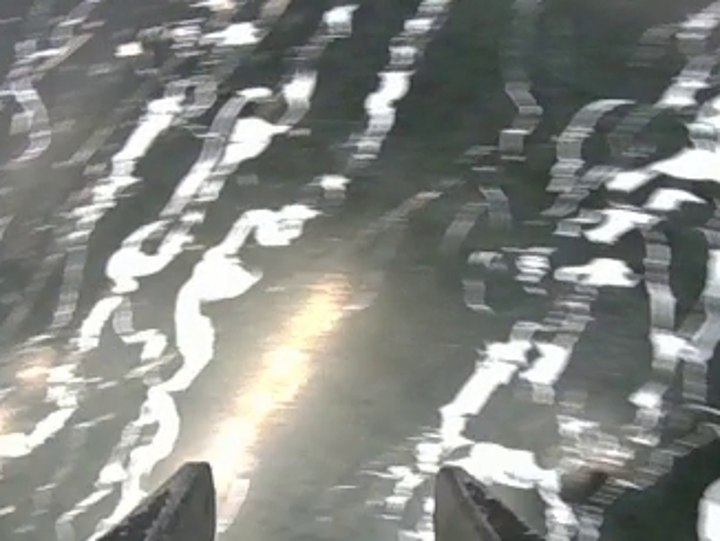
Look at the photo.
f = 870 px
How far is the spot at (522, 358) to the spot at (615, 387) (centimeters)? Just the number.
3.4
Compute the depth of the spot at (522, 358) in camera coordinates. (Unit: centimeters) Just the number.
31.9
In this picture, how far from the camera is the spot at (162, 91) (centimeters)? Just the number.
39.8
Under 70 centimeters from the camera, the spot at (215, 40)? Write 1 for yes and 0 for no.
1
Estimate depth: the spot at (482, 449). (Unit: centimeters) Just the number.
31.7
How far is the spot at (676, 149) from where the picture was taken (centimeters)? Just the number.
31.9
